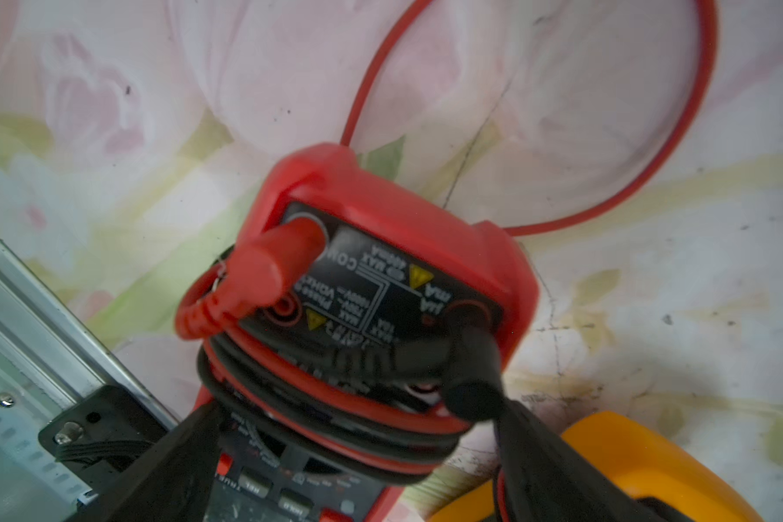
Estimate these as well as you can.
How far is it from the fingertips to the orange-yellow multimeter? Measure in centimetres.
Answer:
It measures 10.3cm.
